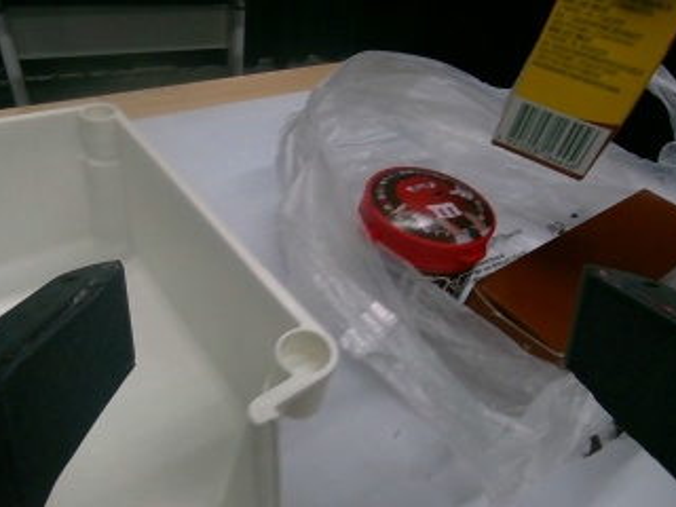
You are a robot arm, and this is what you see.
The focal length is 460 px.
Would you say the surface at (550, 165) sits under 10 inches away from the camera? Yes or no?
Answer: Yes.
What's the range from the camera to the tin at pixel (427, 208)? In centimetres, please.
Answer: 21.4
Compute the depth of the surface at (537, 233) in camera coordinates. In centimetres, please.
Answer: 35.1
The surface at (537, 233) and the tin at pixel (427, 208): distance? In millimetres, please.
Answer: 174
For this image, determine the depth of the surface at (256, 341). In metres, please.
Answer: 0.170
